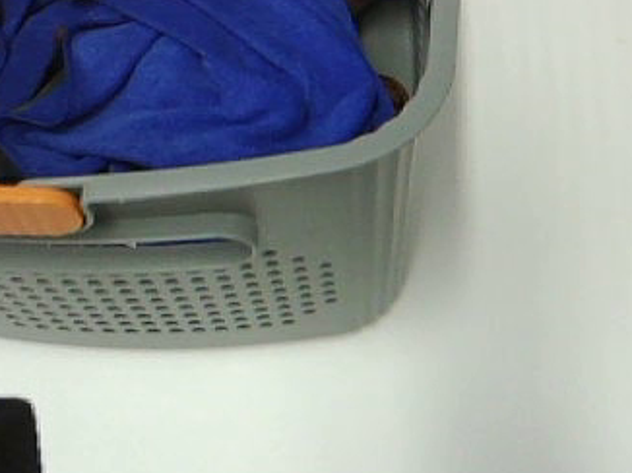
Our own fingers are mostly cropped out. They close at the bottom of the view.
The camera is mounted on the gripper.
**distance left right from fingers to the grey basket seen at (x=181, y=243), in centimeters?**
6.4 centimeters to the left

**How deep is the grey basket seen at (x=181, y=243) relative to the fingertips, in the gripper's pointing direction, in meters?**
0.233 meters

